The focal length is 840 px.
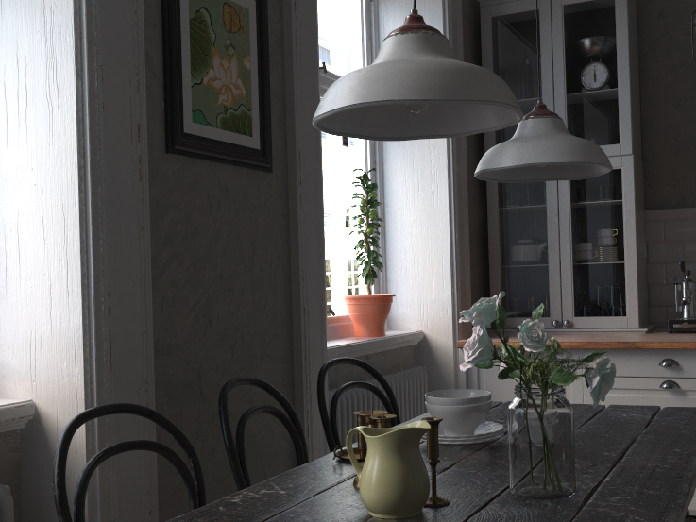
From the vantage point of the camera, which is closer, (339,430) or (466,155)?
(339,430)

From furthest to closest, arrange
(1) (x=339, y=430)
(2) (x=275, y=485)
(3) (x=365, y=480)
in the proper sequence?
1. (1) (x=339, y=430)
2. (2) (x=275, y=485)
3. (3) (x=365, y=480)

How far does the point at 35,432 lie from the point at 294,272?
3.43ft

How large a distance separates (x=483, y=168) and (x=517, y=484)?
918 mm

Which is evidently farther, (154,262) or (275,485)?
(154,262)

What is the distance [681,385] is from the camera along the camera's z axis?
3.72 meters

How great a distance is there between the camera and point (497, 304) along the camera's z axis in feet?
5.46

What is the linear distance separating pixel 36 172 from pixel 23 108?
167mm

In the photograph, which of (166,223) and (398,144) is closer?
(166,223)

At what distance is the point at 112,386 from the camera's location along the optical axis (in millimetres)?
2067

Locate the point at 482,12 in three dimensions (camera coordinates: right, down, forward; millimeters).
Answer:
(749, -1386, 4655)

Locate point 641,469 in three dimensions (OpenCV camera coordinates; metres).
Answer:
(0.66, 0.47, 1.84)

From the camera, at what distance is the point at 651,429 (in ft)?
7.53

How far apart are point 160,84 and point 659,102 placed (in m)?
3.22

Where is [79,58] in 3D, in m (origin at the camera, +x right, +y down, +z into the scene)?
(-0.64, -0.49, 2.06)

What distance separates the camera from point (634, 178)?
426 centimetres

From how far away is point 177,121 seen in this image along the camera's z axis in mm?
2348

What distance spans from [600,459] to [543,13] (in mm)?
3145

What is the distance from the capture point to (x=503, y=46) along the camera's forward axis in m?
4.60

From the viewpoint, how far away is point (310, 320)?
293cm

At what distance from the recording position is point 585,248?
439 centimetres

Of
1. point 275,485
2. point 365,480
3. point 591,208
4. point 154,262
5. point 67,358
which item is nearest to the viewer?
point 365,480

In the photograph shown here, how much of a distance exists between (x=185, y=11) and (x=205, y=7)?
10 cm
